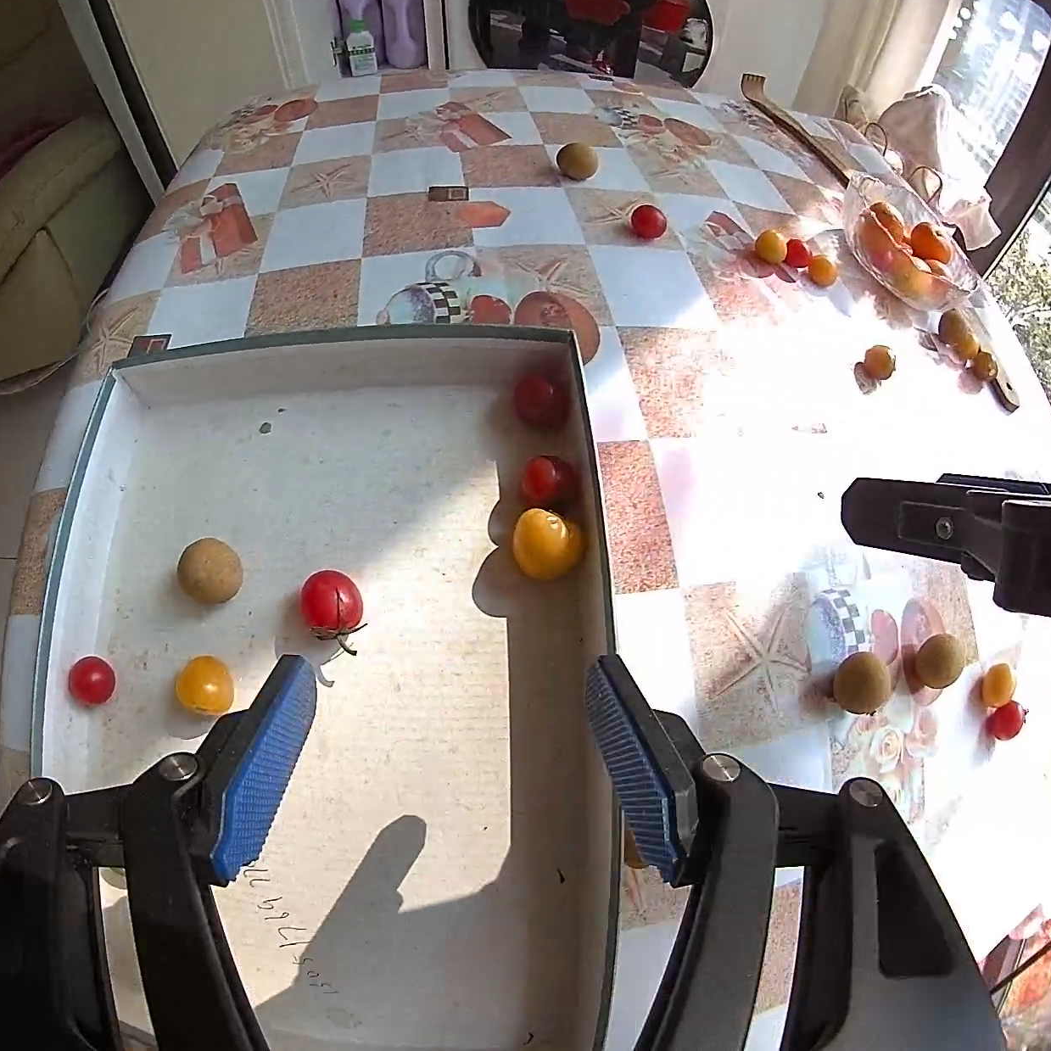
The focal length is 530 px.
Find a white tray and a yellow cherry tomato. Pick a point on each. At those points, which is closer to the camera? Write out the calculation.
White tray: pixel (428, 896), depth ≈ 15.0 cm
Yellow cherry tomato: pixel (546, 543), depth ≈ 17.5 cm
Compare the depths: 15.0 < 17.5
Answer: white tray
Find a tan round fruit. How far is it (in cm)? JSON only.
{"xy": [207, 570], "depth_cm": 17.4}
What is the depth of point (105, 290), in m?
0.878
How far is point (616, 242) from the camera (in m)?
0.263
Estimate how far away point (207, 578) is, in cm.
17.4
